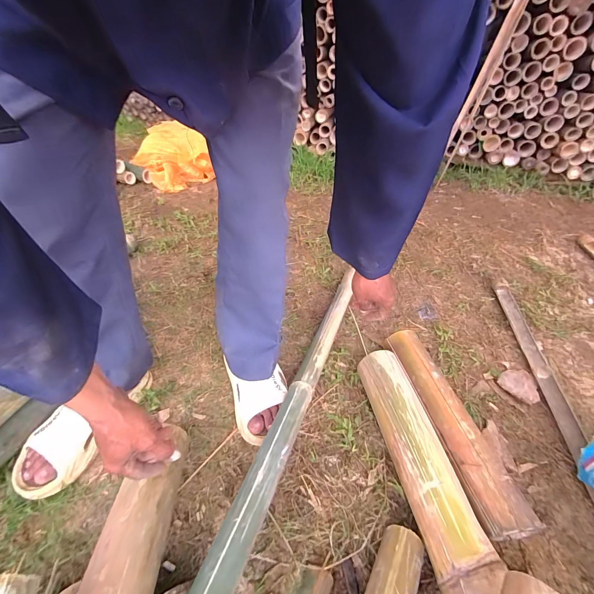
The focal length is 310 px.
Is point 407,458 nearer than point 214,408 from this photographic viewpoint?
Yes

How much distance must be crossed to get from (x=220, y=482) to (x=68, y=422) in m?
0.285

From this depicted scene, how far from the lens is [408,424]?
0.548 meters

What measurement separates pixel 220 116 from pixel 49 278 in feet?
0.776

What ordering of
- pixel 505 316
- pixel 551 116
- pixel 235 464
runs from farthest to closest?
pixel 551 116
pixel 505 316
pixel 235 464

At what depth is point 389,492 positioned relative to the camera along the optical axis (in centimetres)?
54.0

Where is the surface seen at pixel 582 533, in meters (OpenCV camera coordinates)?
(0.462, 0.383, 0.499)

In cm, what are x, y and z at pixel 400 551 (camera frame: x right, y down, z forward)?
(14.5, 35.7, 43.2)

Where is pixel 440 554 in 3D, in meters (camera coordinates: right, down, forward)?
(0.199, 0.357, 0.428)

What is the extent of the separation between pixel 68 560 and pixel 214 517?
7.88 inches

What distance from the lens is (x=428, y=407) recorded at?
1.988 feet

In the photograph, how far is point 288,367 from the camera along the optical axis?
74.1 cm

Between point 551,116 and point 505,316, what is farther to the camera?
point 551,116

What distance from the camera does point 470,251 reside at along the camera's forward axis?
118.4 centimetres

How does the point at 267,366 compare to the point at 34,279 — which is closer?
the point at 34,279

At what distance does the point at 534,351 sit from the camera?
0.783 m

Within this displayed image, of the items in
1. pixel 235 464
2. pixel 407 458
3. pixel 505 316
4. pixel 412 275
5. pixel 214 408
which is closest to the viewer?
pixel 407 458

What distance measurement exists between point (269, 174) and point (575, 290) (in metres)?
1.141

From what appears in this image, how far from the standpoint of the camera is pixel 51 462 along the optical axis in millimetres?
495

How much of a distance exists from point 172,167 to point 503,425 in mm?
1505

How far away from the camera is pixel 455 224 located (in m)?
1.328

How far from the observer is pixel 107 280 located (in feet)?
1.565

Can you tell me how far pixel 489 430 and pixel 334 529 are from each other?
1.210 feet
